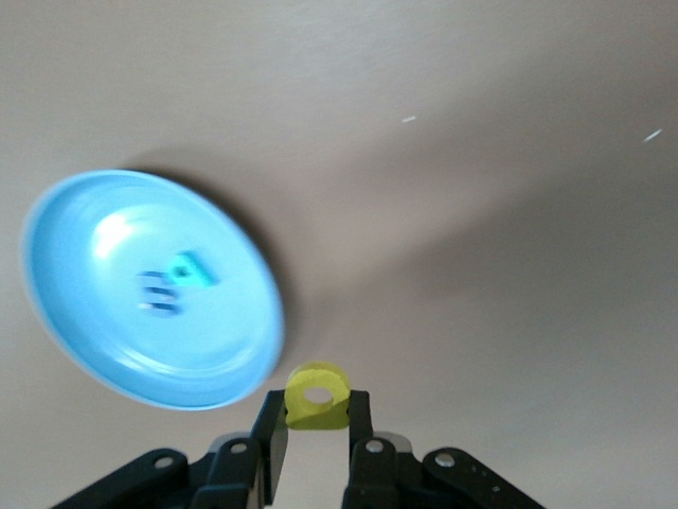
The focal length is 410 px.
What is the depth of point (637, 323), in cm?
26.2
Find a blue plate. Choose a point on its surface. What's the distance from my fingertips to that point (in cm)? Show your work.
Where the fingertips would meet: pixel (316, 414), depth ≈ 16.4 cm
Blue plate: pixel (156, 292), depth ≈ 31.3 cm
Forward = object depth - fingertip depth = 31.3 - 16.4 = 14.9 cm
Right of the fingertips ≈ -13.2 cm
Down from the fingertips ≈ -3.7 cm
Distance = √(forward² + right² + down²) = √(14.9² + (-13.2)² + (-3.7)²) = 20.2 cm
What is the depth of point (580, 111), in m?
0.22
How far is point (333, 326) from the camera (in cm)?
30.5
